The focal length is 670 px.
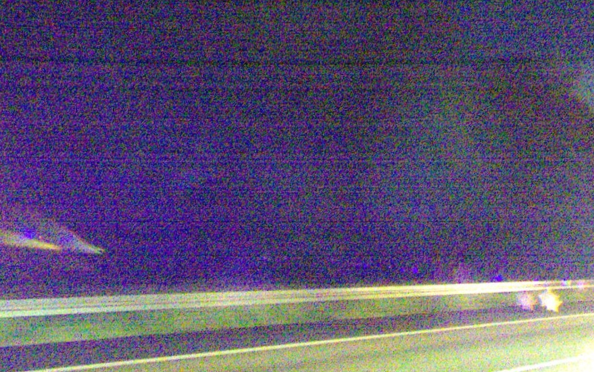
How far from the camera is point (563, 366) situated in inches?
358

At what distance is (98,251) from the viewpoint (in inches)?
780

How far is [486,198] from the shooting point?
1212 inches

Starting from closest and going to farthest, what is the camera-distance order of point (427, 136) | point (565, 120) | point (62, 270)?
point (62, 270)
point (427, 136)
point (565, 120)

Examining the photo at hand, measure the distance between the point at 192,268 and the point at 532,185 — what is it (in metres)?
19.8

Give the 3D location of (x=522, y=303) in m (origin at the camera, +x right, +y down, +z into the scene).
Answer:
(7.47, 3.75, 21.89)

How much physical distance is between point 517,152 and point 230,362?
23.9 meters

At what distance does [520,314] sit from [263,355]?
32.4 ft

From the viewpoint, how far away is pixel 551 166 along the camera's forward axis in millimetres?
30914

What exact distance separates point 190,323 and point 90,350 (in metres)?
3.54

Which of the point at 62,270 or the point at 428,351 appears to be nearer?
the point at 428,351

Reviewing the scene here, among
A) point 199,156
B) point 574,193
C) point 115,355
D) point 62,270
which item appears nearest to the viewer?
point 115,355

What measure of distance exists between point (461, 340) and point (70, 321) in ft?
24.2

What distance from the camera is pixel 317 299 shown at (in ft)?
54.6

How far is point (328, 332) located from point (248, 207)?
36.9 feet

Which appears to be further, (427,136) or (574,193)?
(574,193)

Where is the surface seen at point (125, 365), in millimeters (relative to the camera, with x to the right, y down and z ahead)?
(-2386, 2407, 9193)

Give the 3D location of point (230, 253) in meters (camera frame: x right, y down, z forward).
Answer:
(-2.45, 2.42, 24.87)

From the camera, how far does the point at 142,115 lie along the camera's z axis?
18957 mm

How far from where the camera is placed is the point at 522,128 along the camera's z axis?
30.2 meters

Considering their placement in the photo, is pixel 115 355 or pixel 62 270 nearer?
pixel 115 355

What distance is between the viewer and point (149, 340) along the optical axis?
11883 mm

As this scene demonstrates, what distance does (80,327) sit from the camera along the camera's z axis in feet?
41.3
